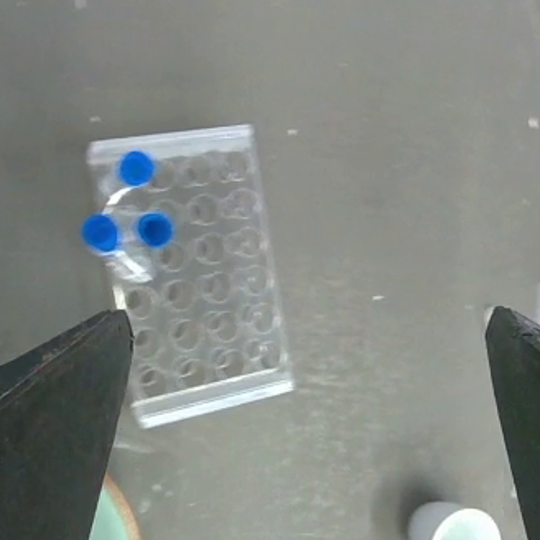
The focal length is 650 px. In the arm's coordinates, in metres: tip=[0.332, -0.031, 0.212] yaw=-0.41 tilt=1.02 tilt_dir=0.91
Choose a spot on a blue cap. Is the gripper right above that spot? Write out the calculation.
Blue cap: pixel (137, 165)
Going straight down, the gripper lands at: (166, 315)
Error right in the picture ≈ -0.026 m
Error up in the picture ≈ 0.058 m
Picture right, in the arm's axes = (cos(yaw), sin(yaw)) = (cos(-0.41), sin(-0.41)) = (0.917, -0.399)
Picture up, in the arm's axes = (-sin(yaw), cos(yaw)) = (0.399, 0.917)
Move = error right × picture right + error up × picture up = -0.026 × (0.917, -0.399) + 0.058 × (0.399, 0.917) = (-0.001, 0.064) m
New position = tip + move = (0.332, -0.031) + (-0.001, 0.064) = (0.331, 0.033) m
Distance to move = √((-0.001)² + 0.064²) = 0.064 m
Lined up (within 0.02 m)? 0.064 ≥ 0.02, so no
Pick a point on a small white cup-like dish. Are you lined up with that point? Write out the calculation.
Small white cup-like dish: pixel (455, 539)
Going straight down, the gripper lands at: (166, 315)
Error right in the picture ≈ 0.166 m
Error up in the picture ≈ -0.129 m
Picture right, in the arm's axes = (cos(yaw), sin(yaw)) = (cos(-0.41), sin(-0.41)) = (0.917, -0.399)
Picture up, in the arm's axes = (-sin(yaw), cos(yaw)) = (0.399, 0.917)
Move = error right × picture right + error up × picture up = 0.166 × (0.917, -0.399) + (-0.129) × (0.399, 0.917) = (0.101, -0.185) m
New position = tip + move = (0.332, -0.031) + (0.101, -0.185) = (0.433, -0.216) m
Distance to move = √(0.101² + (-0.185)²) = 0.211 m
Lined up (within 0.02 m)? 0.211 ≥ 0.02, so no
